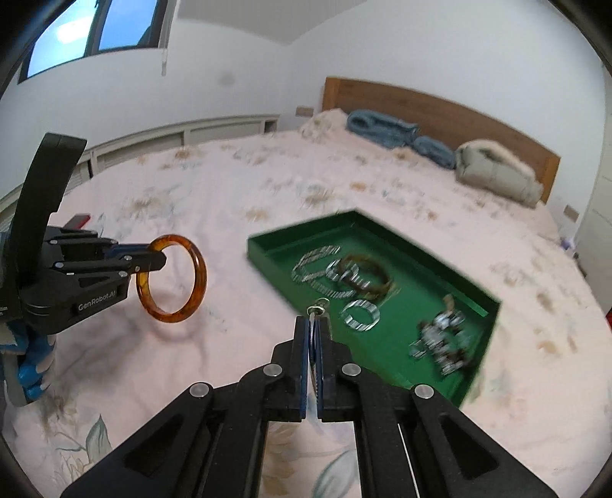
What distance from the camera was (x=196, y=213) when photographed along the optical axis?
406 mm

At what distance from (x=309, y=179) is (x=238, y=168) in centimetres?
22.1

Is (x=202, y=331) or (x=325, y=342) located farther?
(x=202, y=331)

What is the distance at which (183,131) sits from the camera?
1.183m

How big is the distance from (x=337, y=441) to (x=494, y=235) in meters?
0.676

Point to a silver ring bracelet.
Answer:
[362, 313]

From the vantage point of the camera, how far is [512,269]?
388 mm

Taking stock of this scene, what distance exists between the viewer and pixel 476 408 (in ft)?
0.529

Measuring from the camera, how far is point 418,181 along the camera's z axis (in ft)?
2.694

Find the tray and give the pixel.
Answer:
[267,249]

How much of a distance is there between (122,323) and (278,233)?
238 millimetres

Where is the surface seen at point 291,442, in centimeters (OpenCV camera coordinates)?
(-1.6, 14.0, 14.2)

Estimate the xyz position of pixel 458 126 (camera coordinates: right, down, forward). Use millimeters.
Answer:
(984, -903, 1169)

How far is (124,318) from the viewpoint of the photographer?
0.202 metres

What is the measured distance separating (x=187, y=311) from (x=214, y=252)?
0.491ft

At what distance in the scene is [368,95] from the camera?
1.382 meters

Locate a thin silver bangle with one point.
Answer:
(316, 308)

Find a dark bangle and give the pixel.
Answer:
(378,271)

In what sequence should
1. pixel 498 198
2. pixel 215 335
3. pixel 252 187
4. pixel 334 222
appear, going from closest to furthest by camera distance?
1. pixel 215 335
2. pixel 334 222
3. pixel 252 187
4. pixel 498 198

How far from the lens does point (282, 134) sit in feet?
3.749

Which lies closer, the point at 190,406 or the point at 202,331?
the point at 190,406
